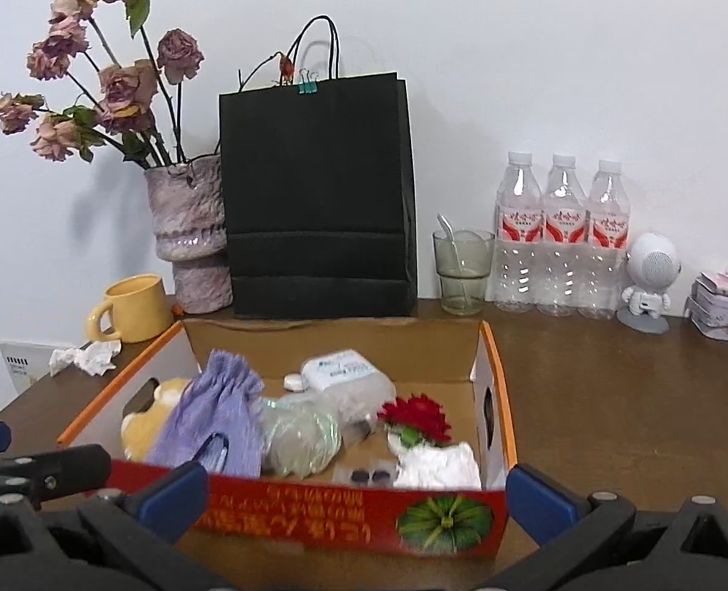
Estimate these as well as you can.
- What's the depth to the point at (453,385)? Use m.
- The camera is separated from the point at (453,385) by 0.456 m.
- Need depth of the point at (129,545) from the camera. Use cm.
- Looking through the camera, the point at (129,545) is about 6.1 cm away.
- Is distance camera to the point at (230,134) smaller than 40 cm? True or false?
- False.
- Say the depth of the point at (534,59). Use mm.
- The range from the camera to the point at (534,59) is 545 mm.
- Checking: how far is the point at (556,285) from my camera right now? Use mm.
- The camera sees the point at (556,285) at a depth of 602 mm.
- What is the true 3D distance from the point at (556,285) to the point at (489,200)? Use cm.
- The distance from the point at (556,285) to the point at (489,200) is 15.3 cm.
